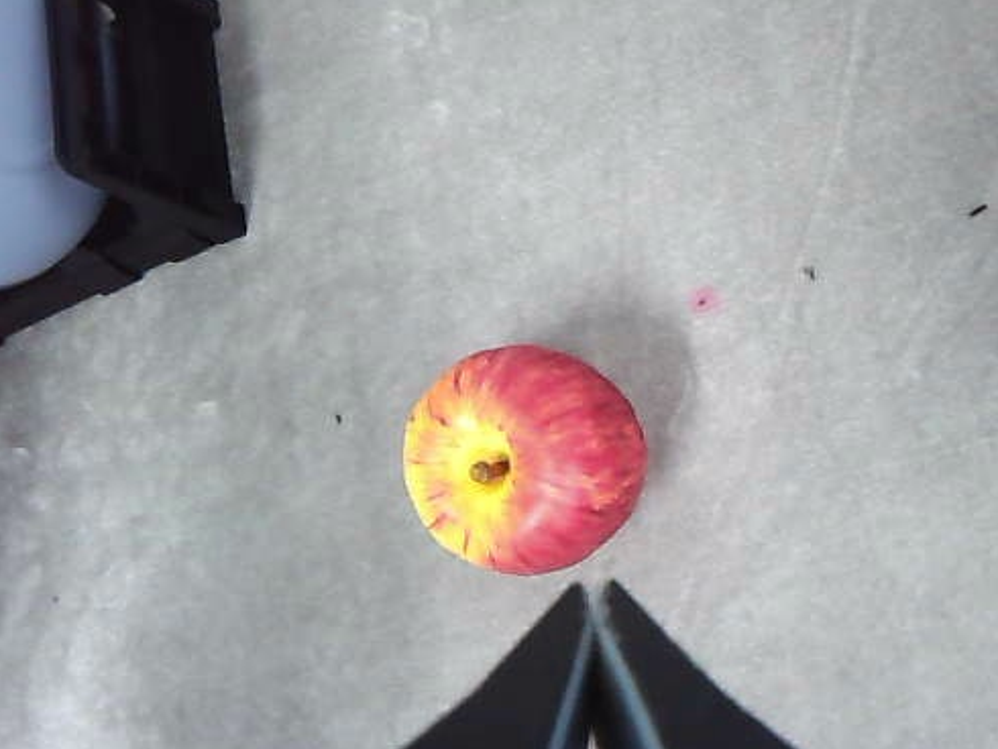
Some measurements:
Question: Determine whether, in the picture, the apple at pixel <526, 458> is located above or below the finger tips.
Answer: Above.

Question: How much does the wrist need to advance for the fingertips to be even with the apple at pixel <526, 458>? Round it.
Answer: About 5 inches.

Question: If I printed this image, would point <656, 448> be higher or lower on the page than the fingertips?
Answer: Higher.

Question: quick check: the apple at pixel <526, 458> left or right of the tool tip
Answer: Left.

